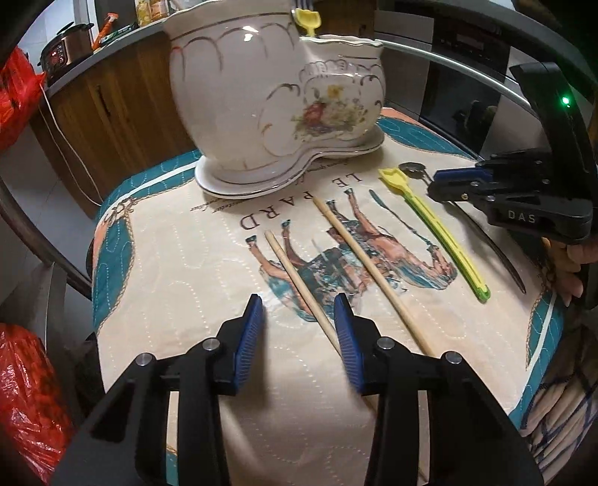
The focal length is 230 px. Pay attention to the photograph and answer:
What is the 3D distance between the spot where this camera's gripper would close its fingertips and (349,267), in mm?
40

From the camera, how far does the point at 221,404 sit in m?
0.094

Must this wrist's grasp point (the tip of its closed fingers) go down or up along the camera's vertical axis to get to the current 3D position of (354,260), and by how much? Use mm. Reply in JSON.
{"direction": "up", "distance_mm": 25}

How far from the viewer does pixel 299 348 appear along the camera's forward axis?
11.3 centimetres

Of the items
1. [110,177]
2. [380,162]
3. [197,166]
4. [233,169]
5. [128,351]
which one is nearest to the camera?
[128,351]

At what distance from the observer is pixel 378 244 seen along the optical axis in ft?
0.492

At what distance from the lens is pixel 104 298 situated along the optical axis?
131 millimetres

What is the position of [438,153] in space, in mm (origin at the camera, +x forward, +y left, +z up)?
(217, -167, 108)

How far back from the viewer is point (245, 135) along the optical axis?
0.411 feet

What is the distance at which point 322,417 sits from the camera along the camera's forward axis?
0.295ft

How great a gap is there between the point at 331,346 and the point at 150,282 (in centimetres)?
12.7

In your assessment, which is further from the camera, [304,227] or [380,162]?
[380,162]

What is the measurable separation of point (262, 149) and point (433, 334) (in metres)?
0.155

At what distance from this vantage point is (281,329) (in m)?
0.120

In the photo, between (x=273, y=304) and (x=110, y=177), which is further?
(x=110, y=177)

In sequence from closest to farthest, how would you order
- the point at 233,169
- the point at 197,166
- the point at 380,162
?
1. the point at 233,169
2. the point at 197,166
3. the point at 380,162

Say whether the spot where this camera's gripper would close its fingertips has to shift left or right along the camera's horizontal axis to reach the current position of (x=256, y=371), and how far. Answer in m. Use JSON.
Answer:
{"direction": "left", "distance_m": 0.020}

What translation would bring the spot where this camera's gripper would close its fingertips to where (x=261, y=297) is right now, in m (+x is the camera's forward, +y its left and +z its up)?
(0.001, 0.020, 0.004)

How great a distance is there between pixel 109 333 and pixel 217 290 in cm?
9.2

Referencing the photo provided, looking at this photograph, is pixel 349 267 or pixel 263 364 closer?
pixel 263 364

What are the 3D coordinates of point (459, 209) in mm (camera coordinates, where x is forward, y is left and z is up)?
(166, -144, 32)

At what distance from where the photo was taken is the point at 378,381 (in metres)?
0.058

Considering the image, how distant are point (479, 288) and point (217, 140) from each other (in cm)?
19.8

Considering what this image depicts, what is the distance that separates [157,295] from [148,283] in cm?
1.4

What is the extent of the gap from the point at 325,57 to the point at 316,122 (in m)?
0.052

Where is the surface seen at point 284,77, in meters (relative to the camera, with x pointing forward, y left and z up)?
(0.105, 0.006, 0.095)

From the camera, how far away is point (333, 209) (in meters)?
0.170
